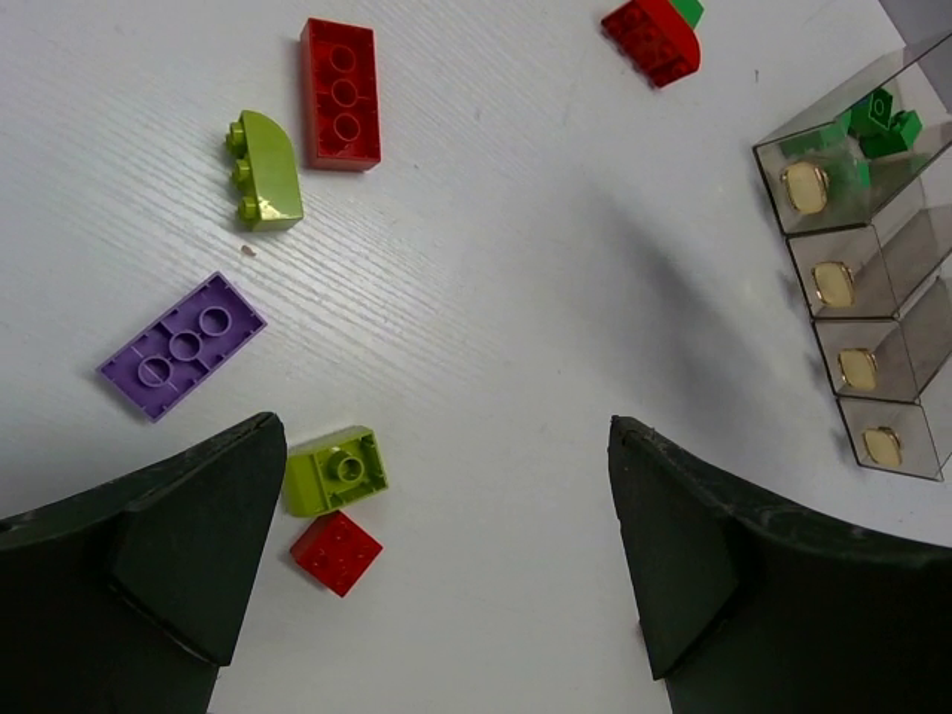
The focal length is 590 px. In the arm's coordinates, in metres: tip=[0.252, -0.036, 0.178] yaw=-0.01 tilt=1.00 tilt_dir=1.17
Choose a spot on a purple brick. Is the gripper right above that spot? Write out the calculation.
Purple brick: pixel (206, 327)
Where the gripper would land: (288, 397)
Error right in the image ≈ -0.040 m
Error up in the image ≈ 0.033 m
Image right, in the arm's axes = (cos(yaw), sin(yaw)) = (cos(-0.01), sin(-0.01)) = (1.000, -0.010)
Image up, in the arm's axes = (-sin(yaw), cos(yaw)) = (0.010, 1.000)
Move = error right × image right + error up × image up = -0.040 × (1.000, -0.010) + 0.033 × (0.010, 1.000) = (-0.040, 0.033) m
New position = tip + move = (0.252, -0.036) + (-0.040, 0.033) = (0.212, -0.003) m
Length of the move = √((-0.040)² + 0.033²) = 0.052 m
Lined up (within 0.02 m)? 0.052 ≥ 0.02, so no
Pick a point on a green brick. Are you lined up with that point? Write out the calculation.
Green brick: pixel (332, 472)
Where the gripper would land: (288, 397)
Error right in the image ≈ 0.018 m
Error up in the image ≈ -0.037 m
Image right, in the arm's axes = (cos(yaw), sin(yaw)) = (cos(-0.01), sin(-0.01)) = (1.000, -0.010)
Image up, in the arm's axes = (-sin(yaw), cos(yaw)) = (0.010, 1.000)
Move = error right × image right + error up × image up = 0.018 × (1.000, -0.010) + (-0.037) × (0.010, 1.000) = (0.018, -0.037) m
New position = tip + move = (0.252, -0.036) + (0.018, -0.037) = (0.270, -0.073) m
Length of the move = √(0.018² + (-0.037)²) = 0.041 m
Lined up (within 0.02 m)? 0.041 ≥ 0.02, so no
